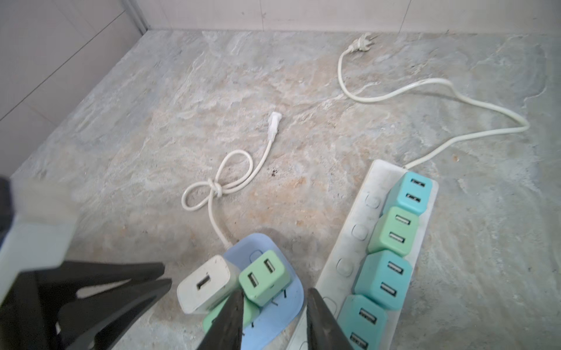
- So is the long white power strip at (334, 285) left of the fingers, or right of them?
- Right, judging by the image.
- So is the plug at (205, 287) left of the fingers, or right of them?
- Left, judging by the image.
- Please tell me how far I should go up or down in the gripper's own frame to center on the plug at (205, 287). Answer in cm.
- The up/down offset of the plug at (205, 287) from the tool axis, in the tool frame, is 5.7 cm down.
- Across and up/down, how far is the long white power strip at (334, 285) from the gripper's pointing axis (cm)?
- The gripper should go 6.4 cm to the right and 9.0 cm down.
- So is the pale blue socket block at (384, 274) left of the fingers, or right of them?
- Right, judging by the image.
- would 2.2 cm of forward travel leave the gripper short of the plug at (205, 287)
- yes
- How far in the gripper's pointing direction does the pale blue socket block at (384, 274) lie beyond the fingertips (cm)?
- Close to 5.3 cm.
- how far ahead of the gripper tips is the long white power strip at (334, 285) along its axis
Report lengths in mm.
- 78 mm in the pointing direction.
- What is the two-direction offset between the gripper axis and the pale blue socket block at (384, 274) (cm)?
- To line the gripper up with the pale blue socket block at (384, 274) in its own frame, it should move 9.2 cm to the right and 4.5 cm down.
